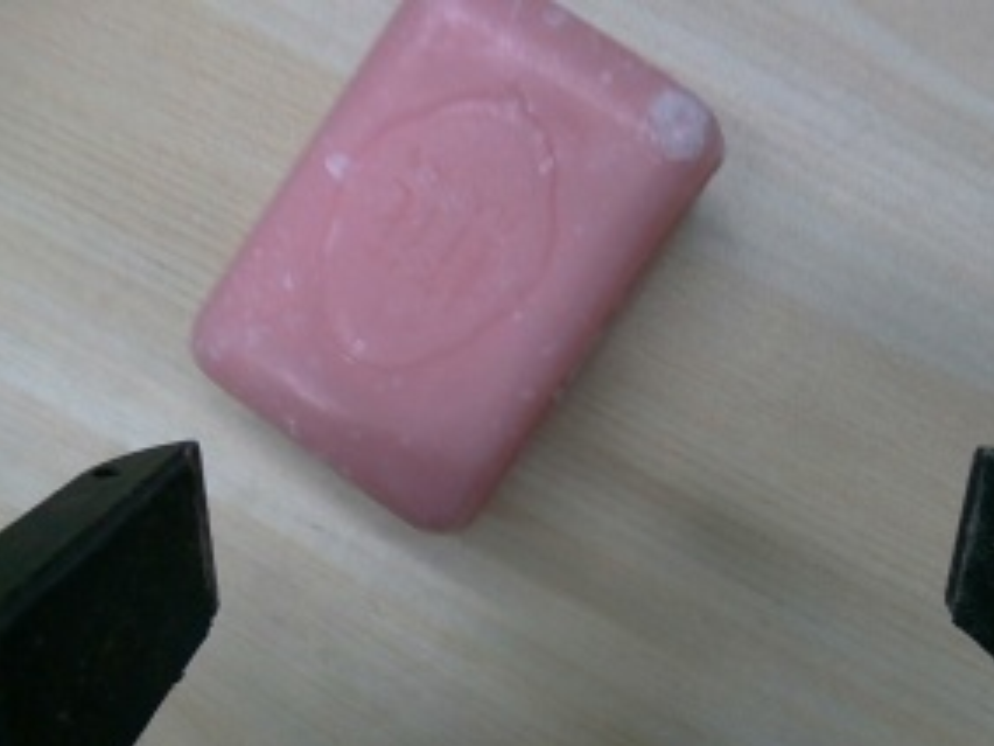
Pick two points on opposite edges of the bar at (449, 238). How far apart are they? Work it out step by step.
True span ≈ 5.0 cm
Edges: (312, 142), (594, 339)
Span in pixels = √((594 − 312)² + (339 − 142)²) = 344 px
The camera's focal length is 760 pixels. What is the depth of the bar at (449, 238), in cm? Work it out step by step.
Depth = focal length × true span ÷ span in pixels = 760 × 5.0 ÷ 344 = 11.0 cm
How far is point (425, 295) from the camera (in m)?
0.109
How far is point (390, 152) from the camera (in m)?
0.109
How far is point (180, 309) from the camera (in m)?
0.144
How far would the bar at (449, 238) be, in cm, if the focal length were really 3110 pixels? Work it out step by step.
Depth = focal length × true span ÷ span in pixels = 3110 × 5.0 ÷ 344 = 45.2 cm
